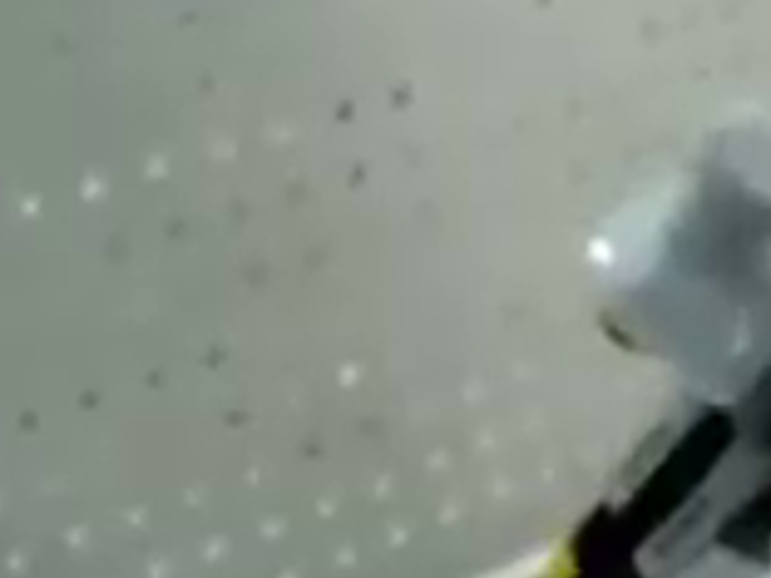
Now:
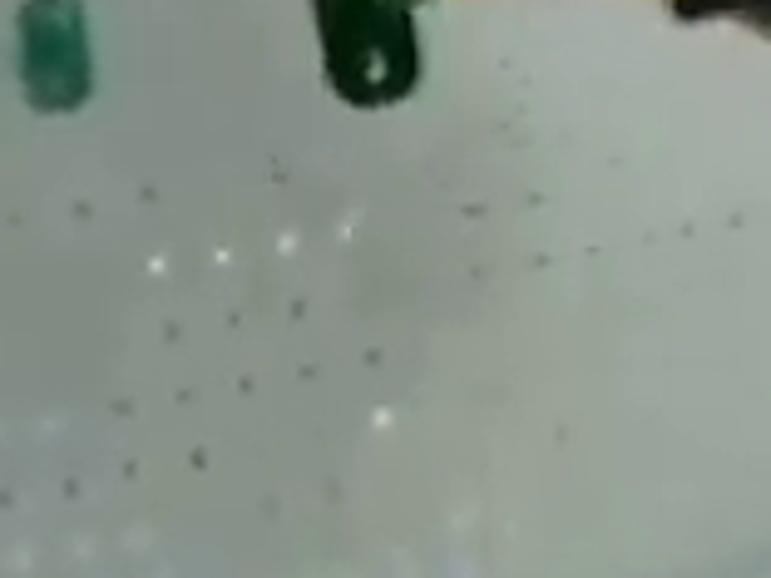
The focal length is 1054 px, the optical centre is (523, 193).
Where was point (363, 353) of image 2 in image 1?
[250, 271]
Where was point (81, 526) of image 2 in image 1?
out of view
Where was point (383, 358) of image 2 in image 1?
[270, 273]
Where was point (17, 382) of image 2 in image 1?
out of view
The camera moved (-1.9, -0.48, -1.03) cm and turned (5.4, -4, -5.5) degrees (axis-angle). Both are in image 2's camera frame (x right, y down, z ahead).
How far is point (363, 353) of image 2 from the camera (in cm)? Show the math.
Same point in image 1: (250, 271)
Lens distortion: too large to triangulate
Estimated depth ≈ 41.0 cm
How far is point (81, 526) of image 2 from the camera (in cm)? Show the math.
Same point in image 1: out of view, so can't triangulate
Estimated depth ≈ 36.3 cm
